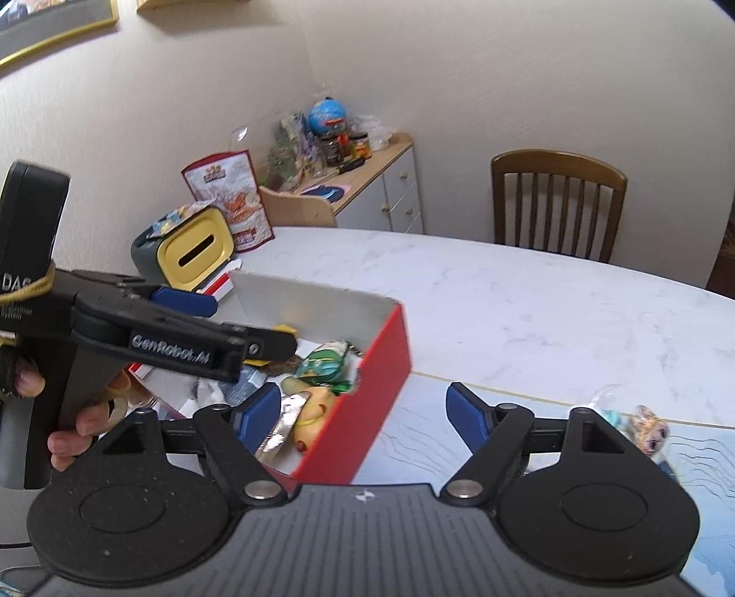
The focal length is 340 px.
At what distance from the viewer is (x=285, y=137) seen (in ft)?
3.06

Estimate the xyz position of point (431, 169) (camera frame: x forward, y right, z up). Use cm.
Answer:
(117.8, 24.5, 50.5)

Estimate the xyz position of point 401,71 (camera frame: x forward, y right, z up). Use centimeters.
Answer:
(96.2, 12.5, 79.5)

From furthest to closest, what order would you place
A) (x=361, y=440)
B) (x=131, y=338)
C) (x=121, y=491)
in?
(x=361, y=440), (x=131, y=338), (x=121, y=491)

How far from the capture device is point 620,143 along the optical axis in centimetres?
78.5

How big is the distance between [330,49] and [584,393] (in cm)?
127.8

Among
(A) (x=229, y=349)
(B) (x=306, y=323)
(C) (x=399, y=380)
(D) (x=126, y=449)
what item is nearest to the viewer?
(D) (x=126, y=449)

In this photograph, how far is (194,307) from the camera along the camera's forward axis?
243 mm

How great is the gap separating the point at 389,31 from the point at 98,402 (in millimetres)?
1233

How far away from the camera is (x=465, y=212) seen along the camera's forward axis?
1.23 meters

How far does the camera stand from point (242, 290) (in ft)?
1.59

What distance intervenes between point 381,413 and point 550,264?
0.38 metres

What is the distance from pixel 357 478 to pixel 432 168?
44.12 inches

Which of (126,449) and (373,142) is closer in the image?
(126,449)

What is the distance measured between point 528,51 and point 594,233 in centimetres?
62.2

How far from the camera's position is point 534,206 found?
39.33 inches

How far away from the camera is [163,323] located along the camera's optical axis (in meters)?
0.13

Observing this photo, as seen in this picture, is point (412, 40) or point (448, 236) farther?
point (448, 236)

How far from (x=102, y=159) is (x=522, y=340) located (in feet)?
2.80

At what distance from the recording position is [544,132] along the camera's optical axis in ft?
2.95

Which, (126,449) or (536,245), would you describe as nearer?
(126,449)

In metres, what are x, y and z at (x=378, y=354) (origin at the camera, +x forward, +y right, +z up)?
(0.321, 0.013, -0.044)

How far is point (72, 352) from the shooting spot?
0.13 m
